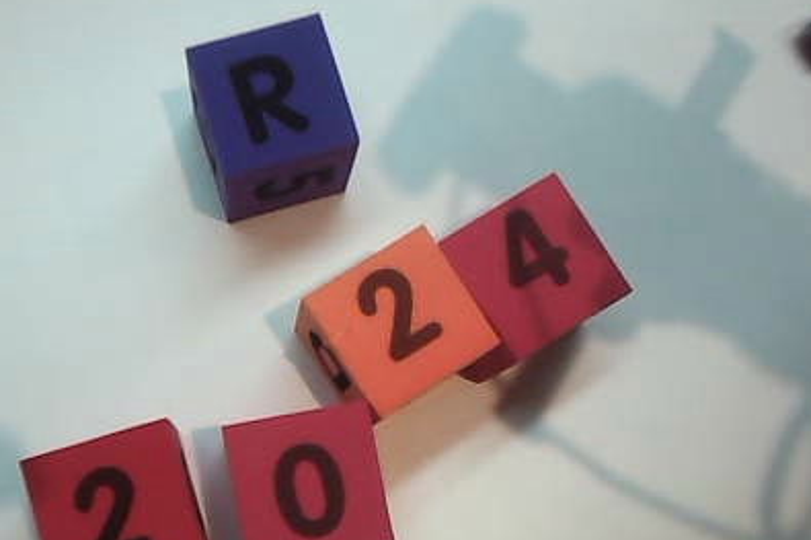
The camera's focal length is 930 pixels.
### After rotating the picture half a turn, is the orange block at (395,325) on the right or left of the red cube at (118,512)?
left

### Turned a quarter turn clockwise, would the red cube at (118,512) sit above the purple block at (276,126) in the picture?
yes

